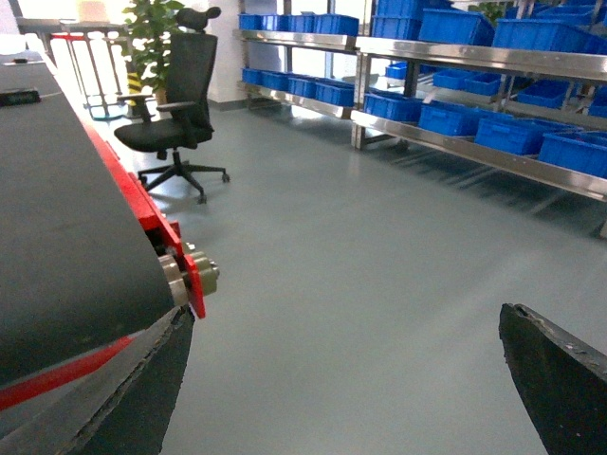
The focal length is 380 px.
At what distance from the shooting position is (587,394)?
7.4 cm

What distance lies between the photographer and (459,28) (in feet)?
7.509

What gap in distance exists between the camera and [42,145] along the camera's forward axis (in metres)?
0.932

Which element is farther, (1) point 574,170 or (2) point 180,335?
(1) point 574,170

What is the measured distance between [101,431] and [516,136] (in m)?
2.615

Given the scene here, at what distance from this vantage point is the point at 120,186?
0.732m

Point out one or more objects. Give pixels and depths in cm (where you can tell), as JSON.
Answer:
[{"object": "black office chair", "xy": [176, 105]}, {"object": "bottom shelf", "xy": [474, 143], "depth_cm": 245.3}]

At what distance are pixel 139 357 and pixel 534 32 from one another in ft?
8.450

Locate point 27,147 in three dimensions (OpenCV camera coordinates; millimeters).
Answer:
(-684, -218, 917)

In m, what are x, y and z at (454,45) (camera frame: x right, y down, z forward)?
(0.884, -1.180, 2.323)

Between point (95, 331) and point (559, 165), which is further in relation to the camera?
point (559, 165)

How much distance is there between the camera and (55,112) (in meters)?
1.214

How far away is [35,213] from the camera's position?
630 mm

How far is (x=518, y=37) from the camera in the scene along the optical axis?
2.104 m

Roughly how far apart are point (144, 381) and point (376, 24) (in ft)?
10.365

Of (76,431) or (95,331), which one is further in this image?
(95,331)

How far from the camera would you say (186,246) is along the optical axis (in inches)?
22.31

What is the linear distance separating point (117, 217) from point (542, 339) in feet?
2.131
